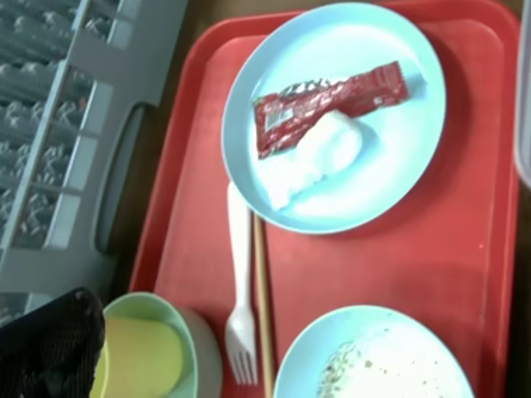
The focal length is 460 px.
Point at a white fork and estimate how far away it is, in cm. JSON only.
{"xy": [238, 327], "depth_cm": 33.8}
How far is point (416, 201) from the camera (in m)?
0.317
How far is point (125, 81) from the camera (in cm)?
42.4
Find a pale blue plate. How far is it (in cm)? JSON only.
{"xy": [342, 39], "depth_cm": 36.4}
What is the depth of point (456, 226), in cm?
30.1
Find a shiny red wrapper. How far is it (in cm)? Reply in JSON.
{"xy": [289, 111], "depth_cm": 36.5}
